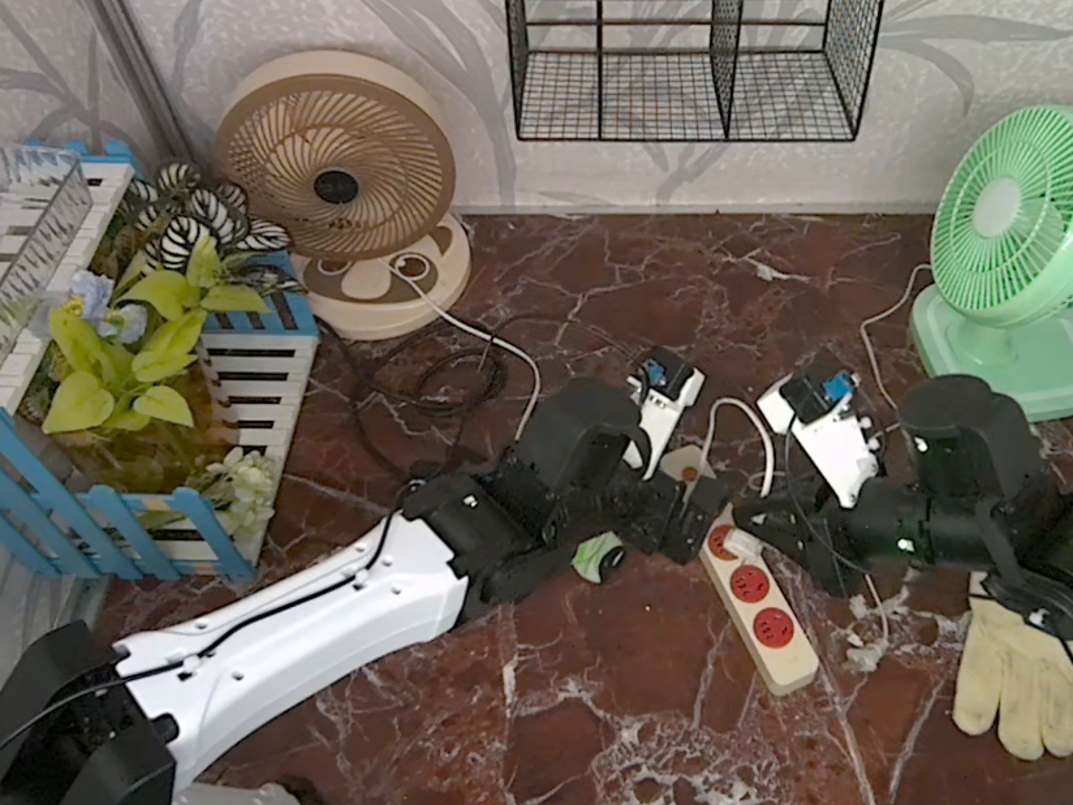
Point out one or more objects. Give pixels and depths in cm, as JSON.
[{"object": "green potted plant", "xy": [119, 348], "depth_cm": 81.7}, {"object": "blue white wooden crate", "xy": [89, 396], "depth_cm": 74.6}, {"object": "beige desk fan", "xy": [344, 158], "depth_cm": 93.6}]
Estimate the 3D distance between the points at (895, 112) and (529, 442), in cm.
74.4
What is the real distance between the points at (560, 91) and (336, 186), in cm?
24.2
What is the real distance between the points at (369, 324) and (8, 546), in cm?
40.1
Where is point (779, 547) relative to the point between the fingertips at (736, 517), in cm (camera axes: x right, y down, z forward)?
2.7, 1.4, -3.0
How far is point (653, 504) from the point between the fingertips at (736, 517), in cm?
6.3
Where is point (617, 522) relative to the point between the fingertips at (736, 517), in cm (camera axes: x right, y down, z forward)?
-8.8, 0.0, -1.8
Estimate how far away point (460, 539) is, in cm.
57.1
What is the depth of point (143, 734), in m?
0.418
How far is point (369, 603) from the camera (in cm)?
51.7
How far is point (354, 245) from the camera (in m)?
1.031
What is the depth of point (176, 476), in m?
0.940
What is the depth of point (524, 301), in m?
1.151
